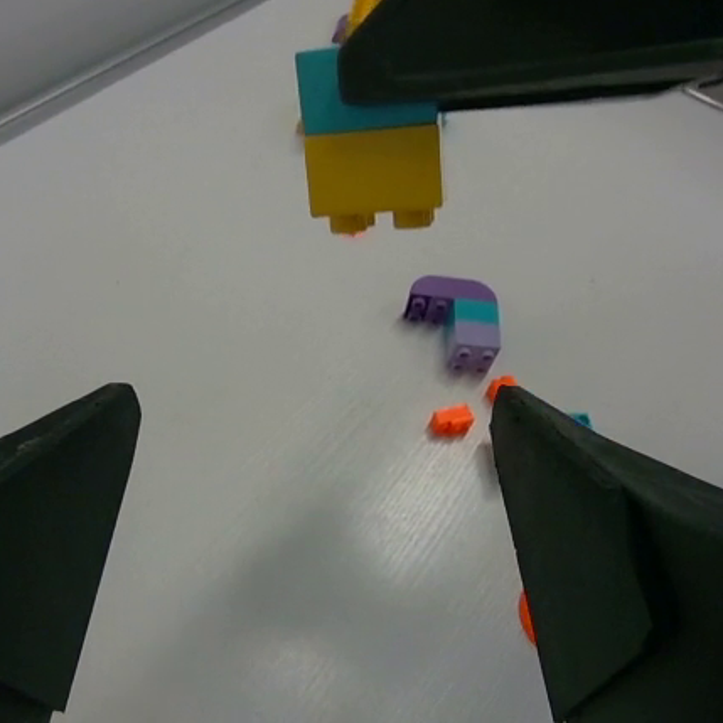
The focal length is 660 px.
<question>quick one: does the purple-teal lego at (x=472, y=342) move right or left to get to the teal brick at (x=326, y=115)?</question>
<answer>left</answer>
<question>Imagine someone sliding the yellow brick at (x=363, y=174) over to the purple-teal lego at (x=472, y=342). Right or left, in the image?</question>
<answer>right</answer>
<question>Horizontally, relative to the teal brick at (x=326, y=115), is the curved orange lego at (x=454, y=420) left or right in the picture?</question>
<answer>right</answer>
<question>From this view, does the yellow brick at (x=363, y=174) appear wider than 0.8 cm?</question>
<answer>Yes.</answer>
